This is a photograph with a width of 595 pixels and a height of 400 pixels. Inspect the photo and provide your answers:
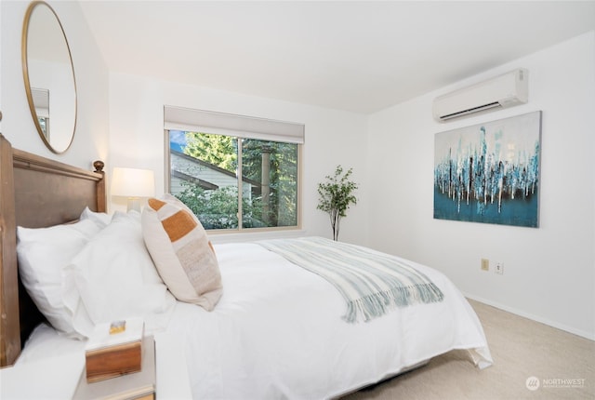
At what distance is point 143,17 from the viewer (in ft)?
6.74

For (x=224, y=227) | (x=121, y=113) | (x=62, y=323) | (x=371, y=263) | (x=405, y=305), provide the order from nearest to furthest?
(x=62, y=323)
(x=405, y=305)
(x=371, y=263)
(x=121, y=113)
(x=224, y=227)

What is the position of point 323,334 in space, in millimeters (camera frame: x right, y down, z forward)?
(119, 604, 1244)

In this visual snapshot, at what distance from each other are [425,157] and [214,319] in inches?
130

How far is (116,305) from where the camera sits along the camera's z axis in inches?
37.4

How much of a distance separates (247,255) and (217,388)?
1.03m

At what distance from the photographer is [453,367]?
1.75 m

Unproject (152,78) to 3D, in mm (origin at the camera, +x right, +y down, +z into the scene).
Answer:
(-1632, -1369, 3121)

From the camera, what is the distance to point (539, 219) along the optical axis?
8.18 ft

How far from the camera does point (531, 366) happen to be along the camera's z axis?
179 cm

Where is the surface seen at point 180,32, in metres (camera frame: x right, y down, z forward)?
(-0.94, -1.36, 2.24)

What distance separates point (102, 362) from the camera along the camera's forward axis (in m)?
0.60

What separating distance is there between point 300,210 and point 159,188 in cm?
188

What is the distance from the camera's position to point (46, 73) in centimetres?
137

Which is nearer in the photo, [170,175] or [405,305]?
[405,305]

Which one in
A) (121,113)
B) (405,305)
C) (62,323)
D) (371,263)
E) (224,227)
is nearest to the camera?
(62,323)

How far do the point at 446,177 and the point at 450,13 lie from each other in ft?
5.85

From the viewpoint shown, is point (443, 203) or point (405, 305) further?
point (443, 203)

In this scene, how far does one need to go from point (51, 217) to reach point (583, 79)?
372 cm

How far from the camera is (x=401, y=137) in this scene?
3.89m

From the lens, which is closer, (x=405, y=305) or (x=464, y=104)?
(x=405, y=305)

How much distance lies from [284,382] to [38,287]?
94cm

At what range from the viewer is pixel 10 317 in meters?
0.79
